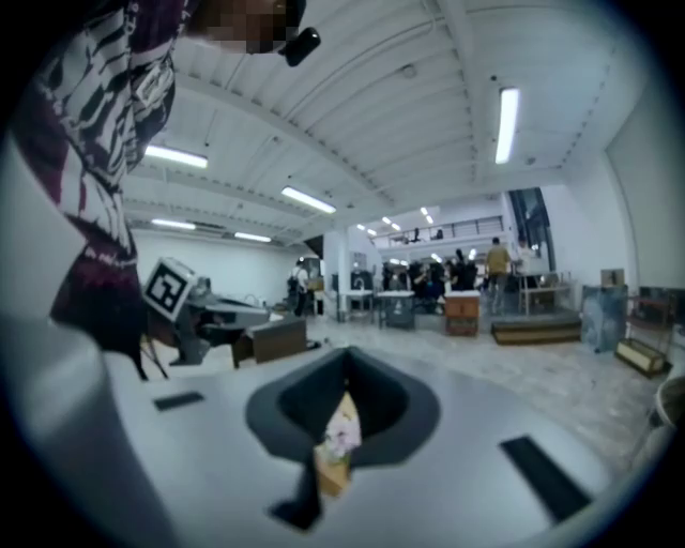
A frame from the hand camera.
How far is pixel (253, 351) from me, looking through this camera? Measure in metres. Approximately 1.6 metres.
Report the depth value at pixel (241, 340). Measure in metres. Approximately 1.5 metres.
Of pixel (207, 332) and pixel (457, 363), which one is farther from the camera? Pixel (457, 363).
Checking: how far is pixel (377, 343) from pixel (241, 340)? Measure in metres. Approximately 2.1 metres.
Distance of pixel (375, 171) from the lens? Measure in metres. Approximately 2.5 metres.
quick q: pixel (468, 166) under 4 metres from the cam? True or false? True.
